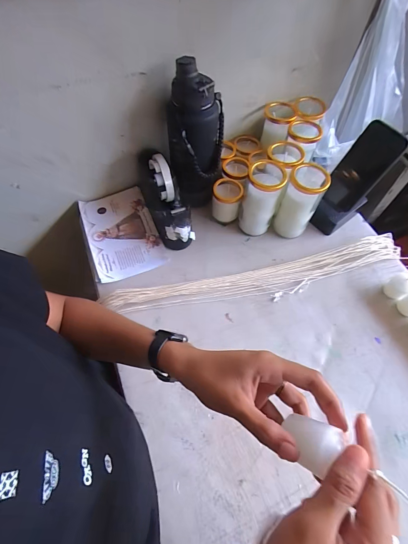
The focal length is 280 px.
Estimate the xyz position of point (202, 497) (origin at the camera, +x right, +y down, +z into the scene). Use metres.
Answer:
(-0.001, 0.305, 0.384)

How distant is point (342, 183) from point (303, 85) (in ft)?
0.765

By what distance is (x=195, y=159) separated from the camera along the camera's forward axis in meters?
0.521

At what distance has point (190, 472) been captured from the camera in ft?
1.311

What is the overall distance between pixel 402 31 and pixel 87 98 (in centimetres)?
60.0

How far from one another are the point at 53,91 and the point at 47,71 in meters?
0.029

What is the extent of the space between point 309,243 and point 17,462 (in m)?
0.577

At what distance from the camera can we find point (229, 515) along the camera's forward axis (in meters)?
0.376

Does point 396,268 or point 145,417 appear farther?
point 396,268

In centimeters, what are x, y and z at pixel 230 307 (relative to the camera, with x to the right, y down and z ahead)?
(4.9, 6.6, 53.1)

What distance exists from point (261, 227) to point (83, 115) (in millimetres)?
387

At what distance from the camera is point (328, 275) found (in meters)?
0.568

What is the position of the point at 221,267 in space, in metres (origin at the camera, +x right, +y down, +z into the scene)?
(0.036, -0.009, 0.577)

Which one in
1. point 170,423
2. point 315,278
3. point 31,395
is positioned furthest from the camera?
point 315,278

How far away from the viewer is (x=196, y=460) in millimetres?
408

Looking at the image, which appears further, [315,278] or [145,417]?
[315,278]

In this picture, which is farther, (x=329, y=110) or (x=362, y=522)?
(x=329, y=110)

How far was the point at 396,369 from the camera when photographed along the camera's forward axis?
0.480 meters

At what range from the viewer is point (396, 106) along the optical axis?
69.3 cm

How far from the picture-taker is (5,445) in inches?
7.35

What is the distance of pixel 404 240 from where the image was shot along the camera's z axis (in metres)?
1.028

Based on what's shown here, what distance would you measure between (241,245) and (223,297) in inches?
5.09

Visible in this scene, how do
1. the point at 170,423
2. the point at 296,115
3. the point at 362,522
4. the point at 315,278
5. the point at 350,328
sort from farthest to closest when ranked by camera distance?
the point at 296,115, the point at 315,278, the point at 350,328, the point at 170,423, the point at 362,522
